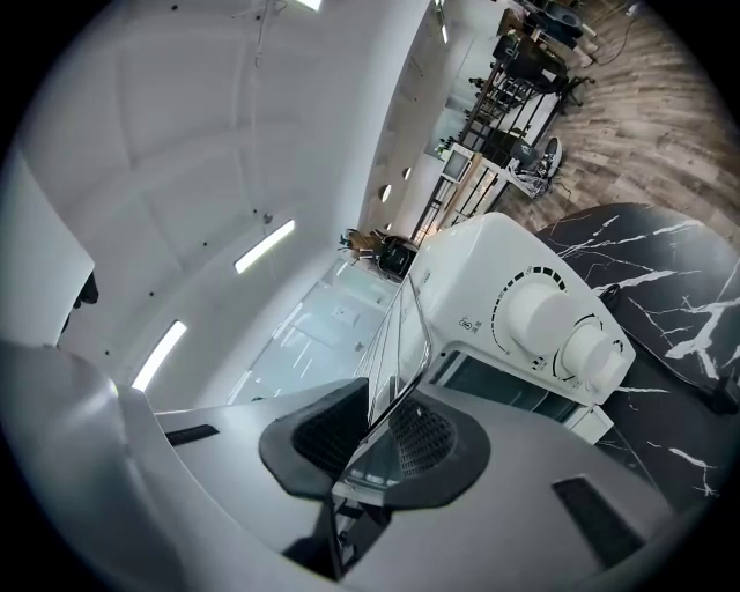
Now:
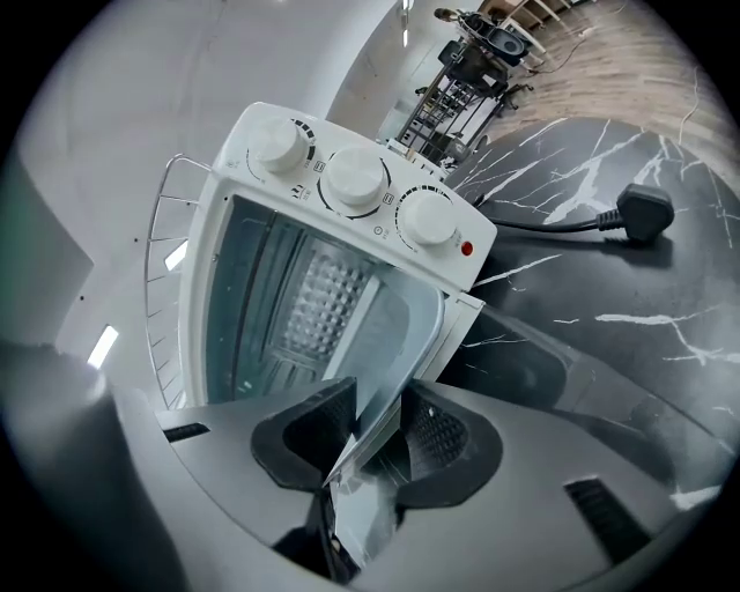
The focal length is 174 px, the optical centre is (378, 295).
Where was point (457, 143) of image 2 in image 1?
[522, 145]
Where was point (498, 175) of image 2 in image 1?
[631, 262]
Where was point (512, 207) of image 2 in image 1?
[644, 319]
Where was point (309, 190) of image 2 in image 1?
[549, 361]
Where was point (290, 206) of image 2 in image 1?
[524, 372]
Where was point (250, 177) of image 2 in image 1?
[496, 346]
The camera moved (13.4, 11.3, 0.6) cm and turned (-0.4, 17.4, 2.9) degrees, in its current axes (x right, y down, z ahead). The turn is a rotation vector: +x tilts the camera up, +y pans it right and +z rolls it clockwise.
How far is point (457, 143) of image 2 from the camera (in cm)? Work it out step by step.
Match in image 1: (522, 145)
Lens distortion: too large to triangulate
Depth by eye ≈ 189.6 cm
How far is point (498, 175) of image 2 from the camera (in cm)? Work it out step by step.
Match in image 1: (631, 262)
Lens distortion: too large to triangulate
Depth by eye ≈ 19.7 cm
